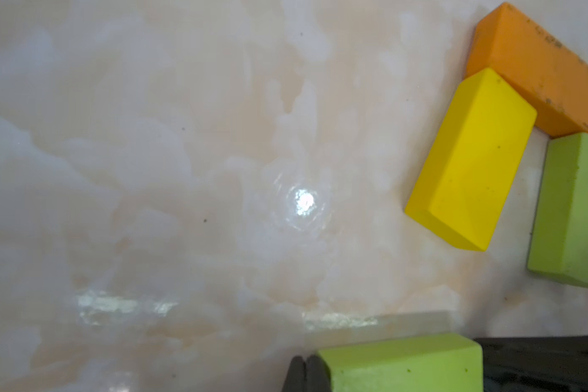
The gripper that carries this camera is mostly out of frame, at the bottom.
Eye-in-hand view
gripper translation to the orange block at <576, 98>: 11.7cm to the right, 7.5cm up and 6.8cm forward
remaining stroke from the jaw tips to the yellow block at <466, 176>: 3.5cm
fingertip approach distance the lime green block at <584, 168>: 5.4cm
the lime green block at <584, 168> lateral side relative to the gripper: right
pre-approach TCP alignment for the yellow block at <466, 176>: 5.8cm to the right and 5.3cm up
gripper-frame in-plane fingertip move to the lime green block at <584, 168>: 11.9cm to the right and 5.0cm up
